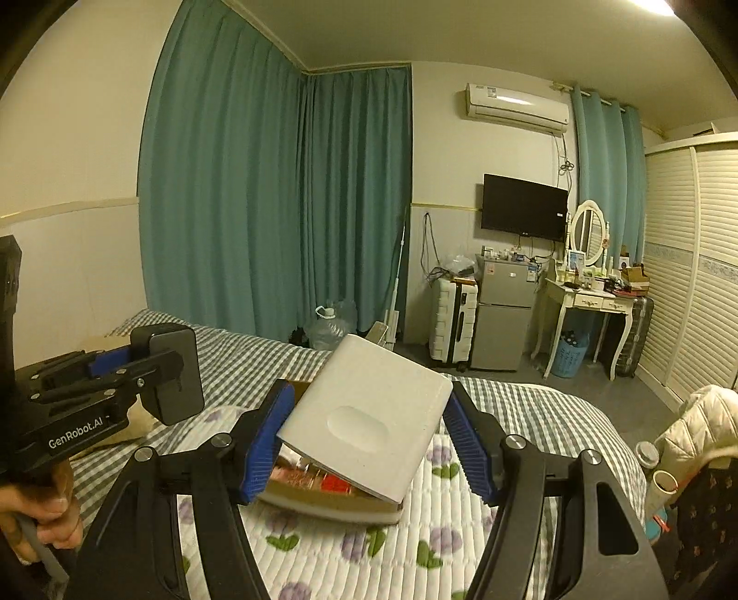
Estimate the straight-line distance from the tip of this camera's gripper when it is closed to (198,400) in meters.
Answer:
0.134

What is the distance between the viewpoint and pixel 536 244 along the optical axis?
1.954 m

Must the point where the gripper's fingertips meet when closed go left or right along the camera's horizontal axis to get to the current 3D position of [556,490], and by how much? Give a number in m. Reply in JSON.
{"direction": "right", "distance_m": 0.053}

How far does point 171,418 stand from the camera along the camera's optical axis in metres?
0.154

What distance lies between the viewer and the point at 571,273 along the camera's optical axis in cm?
173.8

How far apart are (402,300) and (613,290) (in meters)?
1.773

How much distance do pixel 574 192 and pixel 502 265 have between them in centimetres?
106.4

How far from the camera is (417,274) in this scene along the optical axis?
2278 mm

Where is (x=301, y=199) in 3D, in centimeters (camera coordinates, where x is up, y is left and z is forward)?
(93.8, 57.3, 225.0)

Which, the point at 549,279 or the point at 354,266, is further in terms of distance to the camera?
the point at 354,266

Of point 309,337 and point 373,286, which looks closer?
point 309,337

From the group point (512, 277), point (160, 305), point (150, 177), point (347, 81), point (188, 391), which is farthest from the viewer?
point (347, 81)

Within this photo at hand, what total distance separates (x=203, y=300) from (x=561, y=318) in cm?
222.3

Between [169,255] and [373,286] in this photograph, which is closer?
[169,255]

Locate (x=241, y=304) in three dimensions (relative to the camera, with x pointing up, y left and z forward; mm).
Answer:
(34, 767, 1604)

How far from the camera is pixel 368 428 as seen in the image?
0.288 ft

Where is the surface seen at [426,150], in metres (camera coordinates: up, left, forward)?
(1.269, -0.463, 1.985)

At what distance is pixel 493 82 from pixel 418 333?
7.617 ft

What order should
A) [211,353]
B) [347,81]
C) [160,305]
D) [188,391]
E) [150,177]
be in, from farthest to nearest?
[347,81]
[160,305]
[150,177]
[211,353]
[188,391]

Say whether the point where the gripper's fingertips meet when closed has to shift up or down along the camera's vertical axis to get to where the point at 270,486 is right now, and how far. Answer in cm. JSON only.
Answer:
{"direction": "down", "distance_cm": 18.5}

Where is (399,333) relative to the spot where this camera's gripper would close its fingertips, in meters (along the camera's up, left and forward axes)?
(-0.166, -0.265, 2.317)

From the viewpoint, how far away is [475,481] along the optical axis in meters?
0.068

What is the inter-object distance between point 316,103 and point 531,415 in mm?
2675

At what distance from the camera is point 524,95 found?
1491mm

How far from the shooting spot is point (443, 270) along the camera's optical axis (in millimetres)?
2129

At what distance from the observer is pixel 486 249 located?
1.977 metres

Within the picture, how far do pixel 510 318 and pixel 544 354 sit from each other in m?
0.617
